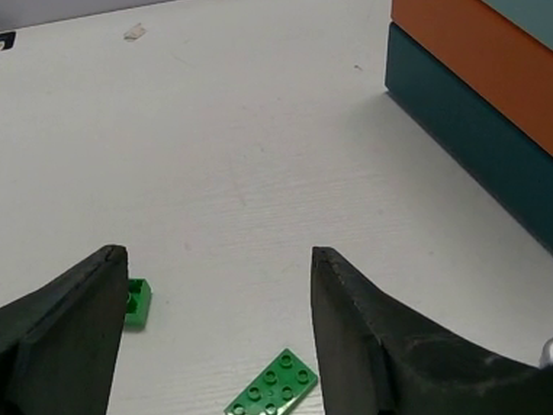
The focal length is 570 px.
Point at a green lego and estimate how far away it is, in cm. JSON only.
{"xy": [266, 402], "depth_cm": 39.6}
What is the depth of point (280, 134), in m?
0.55
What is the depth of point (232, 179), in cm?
52.4
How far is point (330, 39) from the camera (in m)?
0.62
